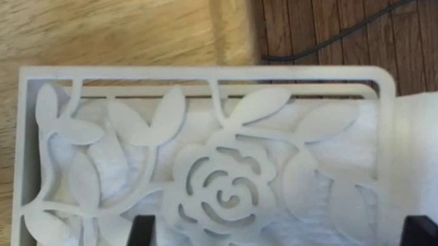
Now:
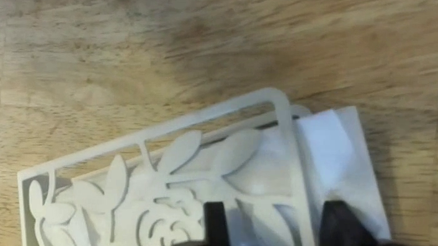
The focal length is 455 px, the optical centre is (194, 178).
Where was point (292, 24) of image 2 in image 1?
[46, 30]
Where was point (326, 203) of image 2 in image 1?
moved
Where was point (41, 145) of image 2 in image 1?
out of view
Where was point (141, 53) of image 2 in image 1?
out of view
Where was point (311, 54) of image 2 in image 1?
[66, 55]
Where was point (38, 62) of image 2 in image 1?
out of view
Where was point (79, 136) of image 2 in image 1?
out of view
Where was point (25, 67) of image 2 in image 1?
out of view
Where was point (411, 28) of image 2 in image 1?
[137, 27]
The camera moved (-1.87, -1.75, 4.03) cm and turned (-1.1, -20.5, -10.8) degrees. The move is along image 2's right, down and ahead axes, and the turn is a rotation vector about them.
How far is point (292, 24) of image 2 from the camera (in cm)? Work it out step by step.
In image 1: (46, 30)
Lens distortion: small
Corrected for the turn = (46, 30) rotated by (1.1, 20.5, 10.8) degrees = (242, 17)
Disparity in x = 242 - 292 = -50 px
Pixels from centre = 242 - 194 = 48 px
Depth = (focal length · move right - pixels from centre · move ahead) / disparity = (455 · (-1.87) - 48 · 4.03) / (-50) = (-850.85 - 193.44) / (-50) = -1044.29 / (-50) = 20.9 cm
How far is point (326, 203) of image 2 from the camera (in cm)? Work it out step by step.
In image 1: it moved, so can't triangulate
Depth ≈ 16.8 cm
